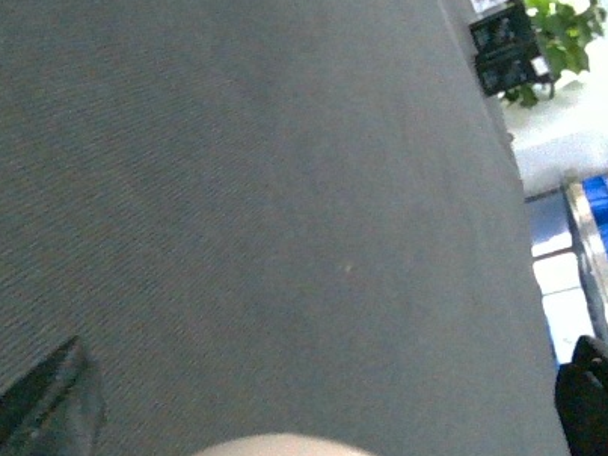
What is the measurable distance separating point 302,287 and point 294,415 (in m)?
0.06

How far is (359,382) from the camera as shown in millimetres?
299

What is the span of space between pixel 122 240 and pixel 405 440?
0.21 metres

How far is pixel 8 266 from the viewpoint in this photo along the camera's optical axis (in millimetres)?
141

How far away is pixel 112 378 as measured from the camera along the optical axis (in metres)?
0.16

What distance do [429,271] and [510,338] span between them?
0.28 meters

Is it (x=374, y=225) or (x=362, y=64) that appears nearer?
(x=374, y=225)

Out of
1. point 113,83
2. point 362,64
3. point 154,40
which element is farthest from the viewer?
point 362,64

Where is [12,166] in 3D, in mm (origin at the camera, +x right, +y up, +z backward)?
(-76, 16, -151)

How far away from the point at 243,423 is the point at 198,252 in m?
0.06

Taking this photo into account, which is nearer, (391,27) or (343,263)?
(343,263)

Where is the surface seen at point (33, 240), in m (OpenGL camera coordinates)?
(-0.070, -0.003, -0.151)

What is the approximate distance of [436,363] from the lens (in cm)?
41.5

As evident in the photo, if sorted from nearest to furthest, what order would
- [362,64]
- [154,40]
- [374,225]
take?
[154,40] → [374,225] → [362,64]

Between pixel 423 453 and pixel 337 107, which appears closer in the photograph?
pixel 423 453

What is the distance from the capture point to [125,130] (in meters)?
0.20

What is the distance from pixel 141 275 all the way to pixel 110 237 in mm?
16

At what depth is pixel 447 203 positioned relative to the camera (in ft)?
2.01

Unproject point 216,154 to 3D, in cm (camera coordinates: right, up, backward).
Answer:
(-3.6, 3.1, -24.3)

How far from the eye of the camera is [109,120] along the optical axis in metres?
0.19

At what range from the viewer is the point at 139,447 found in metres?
0.16

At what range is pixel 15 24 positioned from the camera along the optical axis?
0.16 m

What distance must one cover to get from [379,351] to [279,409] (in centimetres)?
11.4
